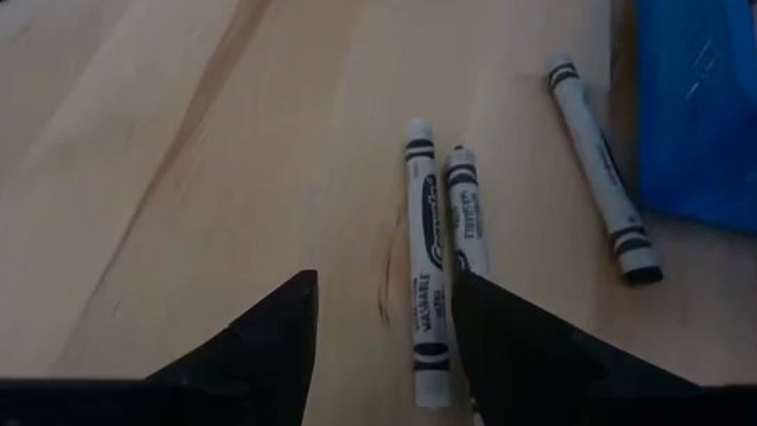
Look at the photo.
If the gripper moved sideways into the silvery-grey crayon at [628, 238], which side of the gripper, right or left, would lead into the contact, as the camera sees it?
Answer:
right
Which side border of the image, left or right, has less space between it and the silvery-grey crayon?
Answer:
right
